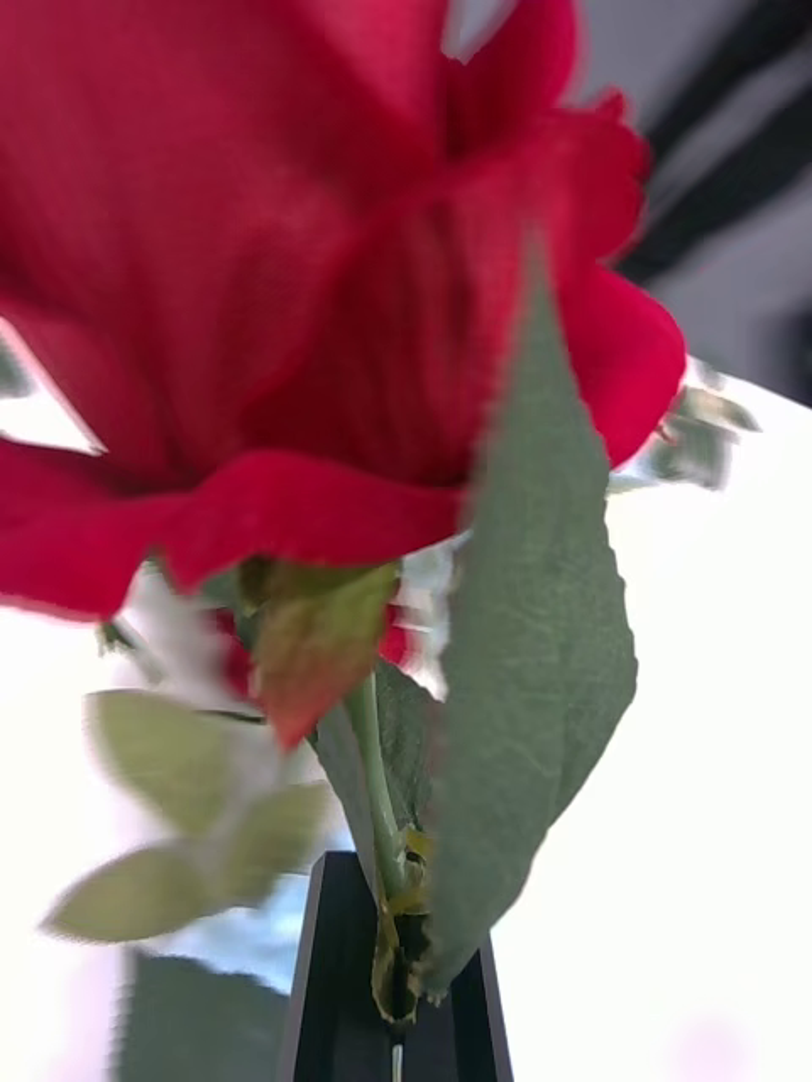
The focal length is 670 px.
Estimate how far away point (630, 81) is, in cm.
182.8
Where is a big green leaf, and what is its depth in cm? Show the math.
Location: (185, 765)
Opposite edges: (103, 692), (226, 798)
Span in the image = √((226 − 103)² + (798 − 692)²) = 162 px
Real span ≈ 6.2 cm
Depth = focal length × real span ÷ span in the image = 670 × 6.2 ÷ 162 = 25.6 cm
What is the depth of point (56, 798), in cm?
24.1
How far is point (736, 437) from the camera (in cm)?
51.3
